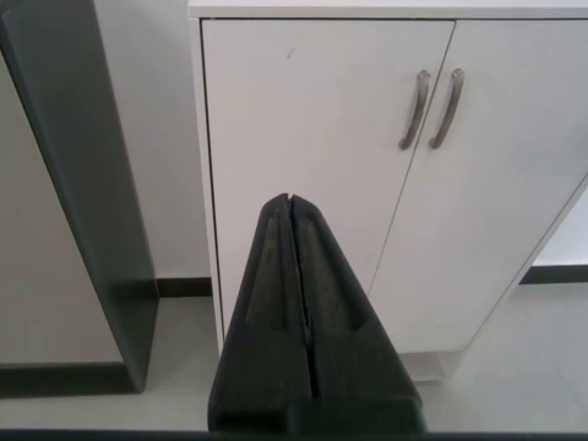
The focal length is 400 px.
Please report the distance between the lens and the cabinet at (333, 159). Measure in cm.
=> approximately 48 cm
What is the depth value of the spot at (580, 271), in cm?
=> approximately 113 cm
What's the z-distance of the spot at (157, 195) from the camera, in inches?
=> approximately 31 in
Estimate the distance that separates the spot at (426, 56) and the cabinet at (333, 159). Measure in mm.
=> approximately 143 mm
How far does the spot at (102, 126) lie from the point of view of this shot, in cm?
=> approximately 60 cm
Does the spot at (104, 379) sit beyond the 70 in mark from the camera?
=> no
